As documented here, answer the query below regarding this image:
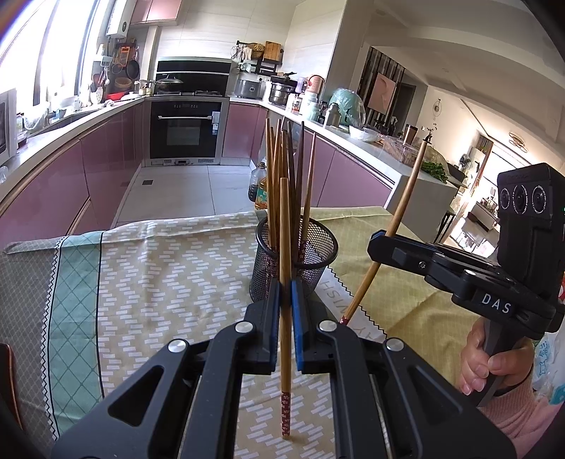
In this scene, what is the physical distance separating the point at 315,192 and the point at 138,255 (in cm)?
105.4

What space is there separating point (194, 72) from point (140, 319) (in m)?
2.608

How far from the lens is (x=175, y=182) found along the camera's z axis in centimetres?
182.4

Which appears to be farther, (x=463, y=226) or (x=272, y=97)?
(x=463, y=226)

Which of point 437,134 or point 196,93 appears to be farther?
point 437,134

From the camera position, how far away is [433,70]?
2.314 metres

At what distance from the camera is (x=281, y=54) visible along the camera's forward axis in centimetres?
208.1

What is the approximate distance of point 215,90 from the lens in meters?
2.046

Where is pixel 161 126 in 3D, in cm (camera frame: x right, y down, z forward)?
(-122.9, -102.6, 176.9)

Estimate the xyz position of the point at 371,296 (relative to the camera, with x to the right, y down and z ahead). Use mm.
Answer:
(134, 104, 303)

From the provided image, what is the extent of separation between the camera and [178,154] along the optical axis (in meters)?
2.042

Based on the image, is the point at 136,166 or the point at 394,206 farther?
the point at 136,166

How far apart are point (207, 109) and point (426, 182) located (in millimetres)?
2019

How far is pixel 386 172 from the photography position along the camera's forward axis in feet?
2.376

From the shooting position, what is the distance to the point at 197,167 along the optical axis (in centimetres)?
215.2

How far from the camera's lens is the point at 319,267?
0.654 ft

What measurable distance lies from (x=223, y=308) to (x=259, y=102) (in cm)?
223.6

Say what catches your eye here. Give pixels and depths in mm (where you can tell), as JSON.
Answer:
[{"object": "patterned tablecloth", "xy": [159, 282], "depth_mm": 239}, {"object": "black mesh holder", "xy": [318, 247]}, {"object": "wooden chopstick", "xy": [284, 226]}]
